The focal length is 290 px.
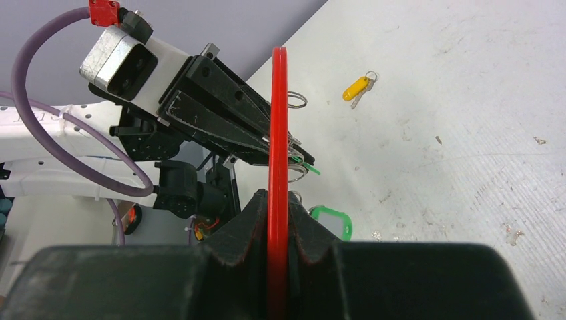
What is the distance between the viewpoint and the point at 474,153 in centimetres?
31.6

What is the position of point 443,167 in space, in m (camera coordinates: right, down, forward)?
(0.189, 0.009, 0.334)

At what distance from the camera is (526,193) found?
27.5 centimetres

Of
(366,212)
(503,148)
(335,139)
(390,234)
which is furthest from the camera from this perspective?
(335,139)

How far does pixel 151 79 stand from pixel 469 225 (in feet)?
1.094

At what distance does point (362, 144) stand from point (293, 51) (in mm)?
293

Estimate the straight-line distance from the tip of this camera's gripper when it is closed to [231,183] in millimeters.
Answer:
458

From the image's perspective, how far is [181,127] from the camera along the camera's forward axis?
0.796ft

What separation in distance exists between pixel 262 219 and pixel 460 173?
0.298m

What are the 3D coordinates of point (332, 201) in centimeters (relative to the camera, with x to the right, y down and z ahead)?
(7.5, 6.0, 42.0)

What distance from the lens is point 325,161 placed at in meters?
0.453

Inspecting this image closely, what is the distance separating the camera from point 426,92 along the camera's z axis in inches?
14.87

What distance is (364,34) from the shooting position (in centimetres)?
48.5

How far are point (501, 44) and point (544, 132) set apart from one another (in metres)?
0.120

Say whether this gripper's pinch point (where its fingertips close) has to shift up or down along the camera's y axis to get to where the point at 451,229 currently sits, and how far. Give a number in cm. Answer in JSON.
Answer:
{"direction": "down", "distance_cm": 5.7}

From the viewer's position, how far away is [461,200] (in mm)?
310

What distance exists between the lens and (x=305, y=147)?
1.616 feet

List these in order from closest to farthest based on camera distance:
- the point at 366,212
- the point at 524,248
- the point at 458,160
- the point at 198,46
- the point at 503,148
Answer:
the point at 524,248 < the point at 503,148 < the point at 458,160 < the point at 366,212 < the point at 198,46

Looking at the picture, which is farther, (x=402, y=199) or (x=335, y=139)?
(x=335, y=139)

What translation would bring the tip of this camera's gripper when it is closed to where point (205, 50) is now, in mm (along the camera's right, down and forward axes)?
(-59, -109, 90)

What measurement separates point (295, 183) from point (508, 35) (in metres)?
0.337

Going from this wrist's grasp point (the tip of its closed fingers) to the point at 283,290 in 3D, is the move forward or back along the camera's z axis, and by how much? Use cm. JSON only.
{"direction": "back", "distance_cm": 6.7}

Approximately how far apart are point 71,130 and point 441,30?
1.601ft

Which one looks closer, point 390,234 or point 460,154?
point 460,154

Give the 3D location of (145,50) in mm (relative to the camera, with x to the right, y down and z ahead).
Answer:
(-99, -80, 209)

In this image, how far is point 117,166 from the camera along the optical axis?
438 mm

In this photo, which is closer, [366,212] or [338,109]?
[366,212]
